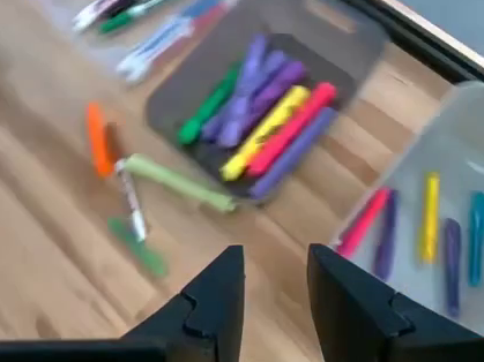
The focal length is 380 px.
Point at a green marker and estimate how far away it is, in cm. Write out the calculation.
Position in the image: (188, 132)
Edge pixels: (180, 143), (240, 68)
Size in pixels = √((240 - 180)² + (143 - 68)²) = 96 px
Real size ≈ 10.0 cm
Depth = focal length · real size / size in pixels = 380 · 10.0 / 96 = 39.6 cm
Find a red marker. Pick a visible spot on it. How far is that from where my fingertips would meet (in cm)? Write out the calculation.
Where the fingertips would meet: pixel (280, 259), depth ≈ 10.9 cm
Red marker: pixel (322, 96), depth ≈ 37.3 cm
Ahead = object depth - fingertip depth = 37.3 - 10.9 = 26.4 cm
Right of the fingertips ≈ 6.8 cm
Down from the fingertips ≈ -11.8 cm
Straight-line distance = √(ahead² + right² + down²) = √(26.4² + 6.8² + (-11.8)²) = 29.7 cm
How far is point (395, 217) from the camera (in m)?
0.359
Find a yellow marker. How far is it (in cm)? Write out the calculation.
Position in the image: (427, 234)
Edge pixels: (427, 262), (431, 172)
Size in pixels = √((431 - 427)² + (262 - 172)²) = 90 px
Real size ≈ 8.6 cm
Depth = focal length · real size / size in pixels = 380 · 8.6 / 90 = 36.3 cm
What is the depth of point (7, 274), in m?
0.398
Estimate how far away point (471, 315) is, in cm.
31.9
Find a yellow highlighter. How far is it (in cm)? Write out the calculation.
Position in the image: (297, 96)
Edge pixels: (223, 179), (304, 87)
Size in pixels = √((304 - 223)² + (179 - 87)²) = 123 px
Real size ≈ 12.2 cm
Depth = focal length · real size / size in pixels = 380 · 12.2 / 123 = 37.7 cm
